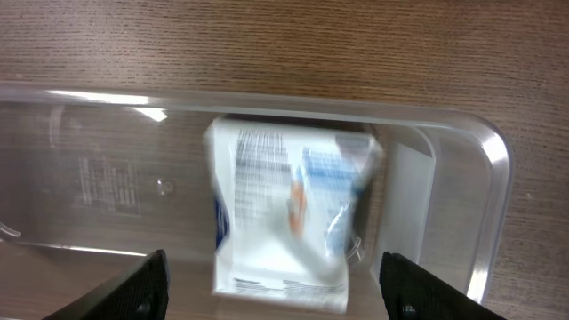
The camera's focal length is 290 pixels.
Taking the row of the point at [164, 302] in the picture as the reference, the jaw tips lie above it.
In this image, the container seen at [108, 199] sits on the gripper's left.
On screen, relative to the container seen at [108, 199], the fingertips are lower.
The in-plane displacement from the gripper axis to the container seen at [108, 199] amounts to 12.7 centimeters to the left and 4.3 centimeters down.
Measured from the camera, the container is 20.9 centimeters away.
